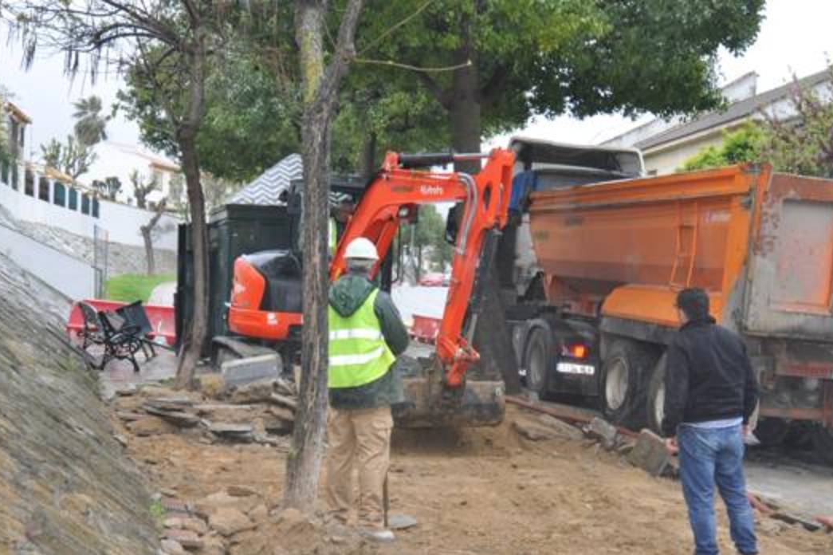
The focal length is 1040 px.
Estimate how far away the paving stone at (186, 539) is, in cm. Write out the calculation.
Edge pixels: (165, 531), (202, 546)
True size ≈ 19.5 cm
Size in pixels = √((202 − 165)² + (546 − 531)²) = 40 px
Depth = focal length × true size / size in pixels = 1040 × 19.5 / 40 = 507.0 cm
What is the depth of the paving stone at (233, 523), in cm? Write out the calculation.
Edge pixels: (207, 522), (252, 522)
True size ≈ 23.9 cm
Size in pixels = 252 − 207 = 45 px
Depth = focal length × true size / size in pixels = 1040 × 23.9 / 45 = 552.4 cm
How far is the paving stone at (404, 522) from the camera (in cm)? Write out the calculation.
Edge pixels: (388, 523), (417, 521)
True size ≈ 17.9 cm
Size in pixels = √((417 − 388)² + (523 − 521)²) = 29 px
Depth = focal length × true size / size in pixels = 1040 × 17.9 / 29 = 641.9 cm
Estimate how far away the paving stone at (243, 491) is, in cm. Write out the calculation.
Edge pixels: (226, 491), (255, 491)
True size ≈ 18.5 cm
Size in pixels = 255 − 226 = 29 px
Depth = focal length × true size / size in pixels = 1040 × 18.5 / 29 = 663.4 cm
